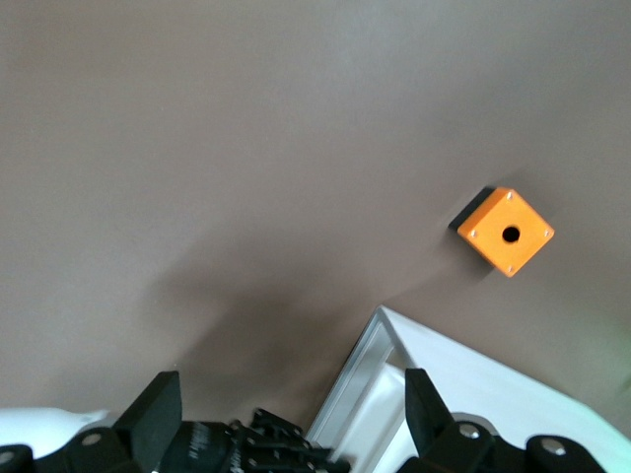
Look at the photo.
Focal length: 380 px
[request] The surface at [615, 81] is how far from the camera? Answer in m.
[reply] ~0.46 m
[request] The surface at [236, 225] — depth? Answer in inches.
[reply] ~19 in
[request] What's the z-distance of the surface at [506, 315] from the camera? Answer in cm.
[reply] ~52 cm
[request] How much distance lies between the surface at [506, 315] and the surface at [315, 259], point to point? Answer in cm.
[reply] ~28 cm
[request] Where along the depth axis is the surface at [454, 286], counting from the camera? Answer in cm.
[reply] ~51 cm
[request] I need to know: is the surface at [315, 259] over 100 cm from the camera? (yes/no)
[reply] no
